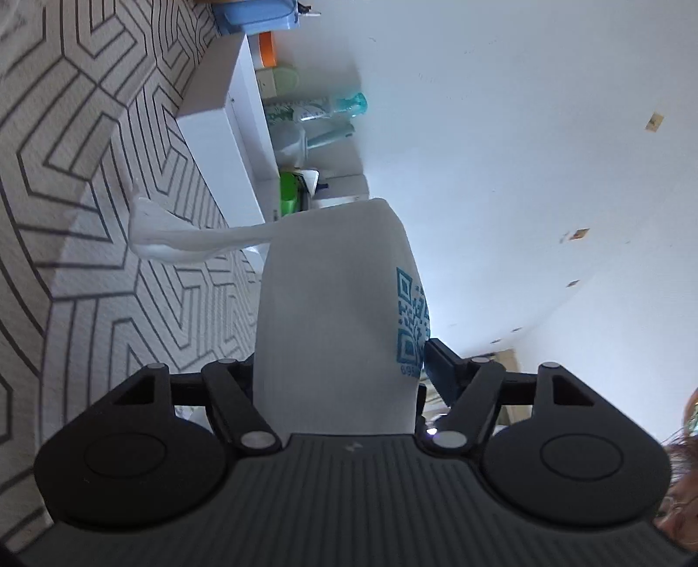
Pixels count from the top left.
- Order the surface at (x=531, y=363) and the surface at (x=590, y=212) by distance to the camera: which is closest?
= surface at (x=590, y=212)
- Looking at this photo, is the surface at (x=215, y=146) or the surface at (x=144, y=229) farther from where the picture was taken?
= surface at (x=215, y=146)
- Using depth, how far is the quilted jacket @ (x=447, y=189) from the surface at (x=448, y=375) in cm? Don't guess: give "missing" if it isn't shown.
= missing
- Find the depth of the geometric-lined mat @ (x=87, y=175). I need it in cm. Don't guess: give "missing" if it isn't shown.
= 10.6
